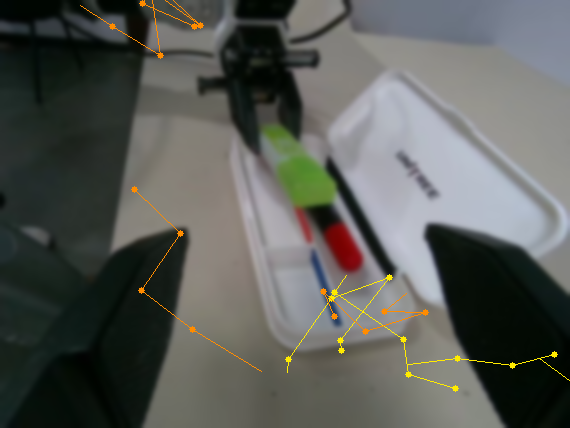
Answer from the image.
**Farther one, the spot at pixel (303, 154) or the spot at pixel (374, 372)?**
spot at pixel (303, 154)

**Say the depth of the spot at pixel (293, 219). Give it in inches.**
11

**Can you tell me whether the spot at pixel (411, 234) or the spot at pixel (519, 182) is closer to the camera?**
spot at pixel (519, 182)

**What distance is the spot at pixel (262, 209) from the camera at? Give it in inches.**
11

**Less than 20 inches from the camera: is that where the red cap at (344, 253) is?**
Yes.

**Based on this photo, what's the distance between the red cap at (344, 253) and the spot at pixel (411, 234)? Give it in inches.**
2

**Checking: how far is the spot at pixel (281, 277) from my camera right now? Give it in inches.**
9

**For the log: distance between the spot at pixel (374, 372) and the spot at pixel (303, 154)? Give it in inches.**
5

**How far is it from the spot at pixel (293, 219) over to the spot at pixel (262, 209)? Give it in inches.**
1

